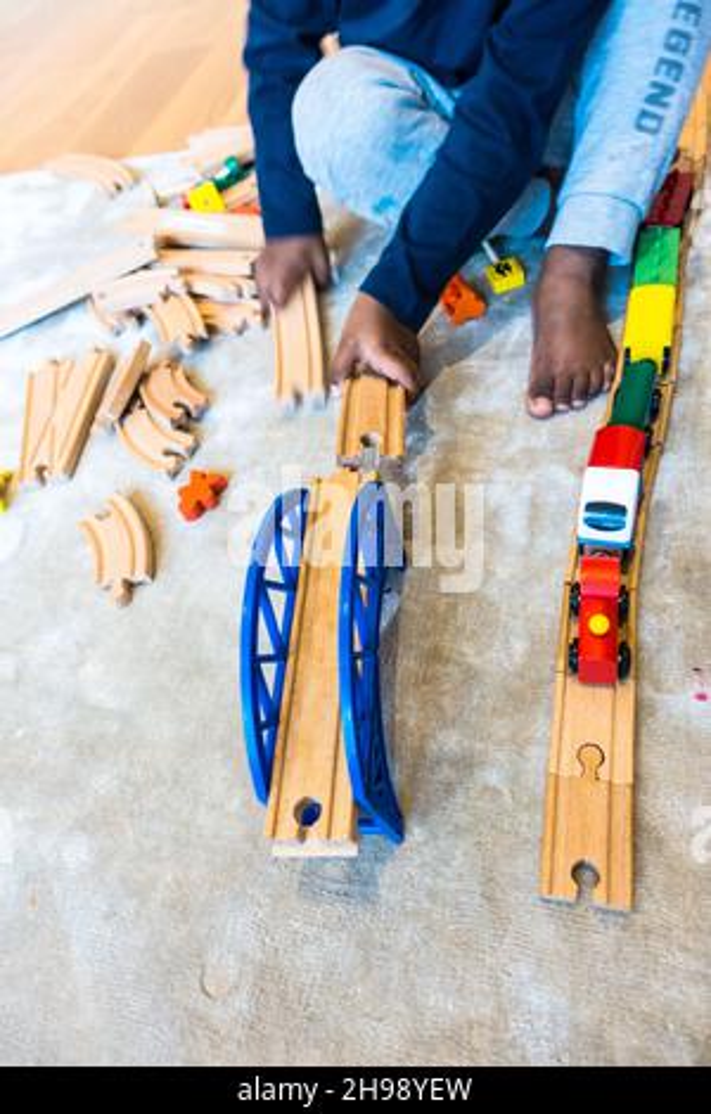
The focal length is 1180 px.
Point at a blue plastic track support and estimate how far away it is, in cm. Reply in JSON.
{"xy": [363, 660], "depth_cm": 66.2}
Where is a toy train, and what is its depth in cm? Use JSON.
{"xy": [626, 461], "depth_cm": 71.9}
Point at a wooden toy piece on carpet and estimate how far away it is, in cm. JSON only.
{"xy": [60, 415], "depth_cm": 90.6}
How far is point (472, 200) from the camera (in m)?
0.800
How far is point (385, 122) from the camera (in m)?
0.835
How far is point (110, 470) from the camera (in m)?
0.875
